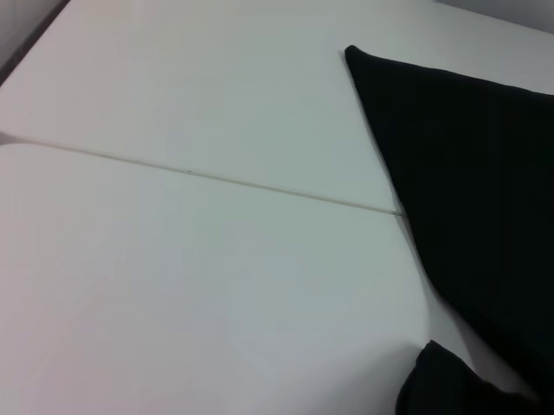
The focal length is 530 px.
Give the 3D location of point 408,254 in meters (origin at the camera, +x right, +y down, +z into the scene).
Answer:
(0.084, 0.027, 0.326)

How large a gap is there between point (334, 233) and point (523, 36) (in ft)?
1.994

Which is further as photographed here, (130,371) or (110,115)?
(110,115)

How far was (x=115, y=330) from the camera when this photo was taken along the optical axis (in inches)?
9.18

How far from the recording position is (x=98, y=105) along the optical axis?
36.1 cm

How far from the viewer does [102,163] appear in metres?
0.318

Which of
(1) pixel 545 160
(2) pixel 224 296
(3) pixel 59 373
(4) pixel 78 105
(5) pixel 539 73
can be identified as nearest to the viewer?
(3) pixel 59 373

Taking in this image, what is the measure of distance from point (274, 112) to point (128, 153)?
0.433 ft

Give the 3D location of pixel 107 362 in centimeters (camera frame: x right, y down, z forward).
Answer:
(-6.8, 6.3, 22.1)

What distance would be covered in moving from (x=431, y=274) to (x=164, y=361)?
0.550 ft

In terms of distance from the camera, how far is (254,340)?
248 mm

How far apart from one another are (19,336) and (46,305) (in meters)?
0.018

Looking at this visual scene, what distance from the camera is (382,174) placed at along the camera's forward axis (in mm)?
387

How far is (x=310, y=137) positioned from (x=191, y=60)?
0.421 feet

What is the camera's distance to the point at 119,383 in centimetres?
21.5

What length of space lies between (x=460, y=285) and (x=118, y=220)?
0.199m

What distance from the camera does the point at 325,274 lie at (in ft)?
0.963

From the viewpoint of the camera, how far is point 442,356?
0.860ft

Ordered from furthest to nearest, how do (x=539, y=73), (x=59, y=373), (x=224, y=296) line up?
(x=539, y=73) > (x=224, y=296) > (x=59, y=373)

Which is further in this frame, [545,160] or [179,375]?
[545,160]

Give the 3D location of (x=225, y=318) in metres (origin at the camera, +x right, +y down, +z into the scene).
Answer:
(-0.022, 0.052, 0.253)

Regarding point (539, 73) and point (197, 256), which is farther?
point (539, 73)

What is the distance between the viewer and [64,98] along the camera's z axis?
0.356 m
